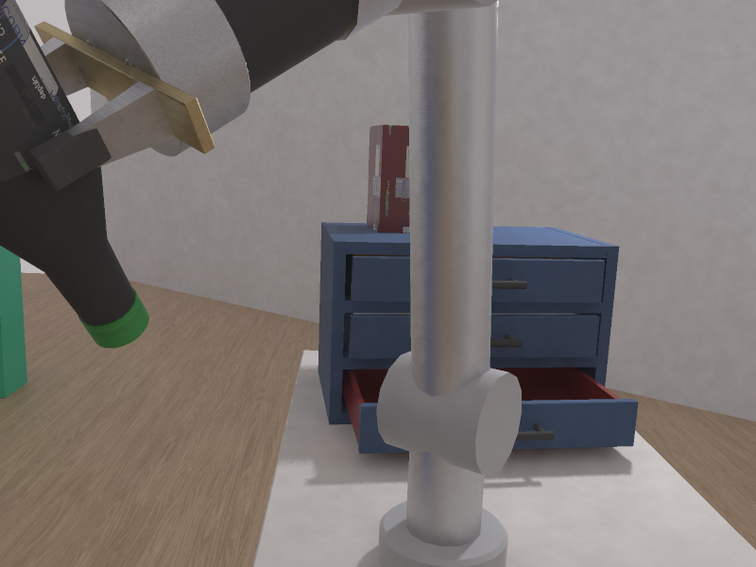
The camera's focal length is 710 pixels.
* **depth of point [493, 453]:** 618 mm
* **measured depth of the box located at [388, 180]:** 1050 mm
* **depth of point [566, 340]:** 1011 mm
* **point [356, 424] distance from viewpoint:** 904 mm
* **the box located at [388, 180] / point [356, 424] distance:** 366 mm
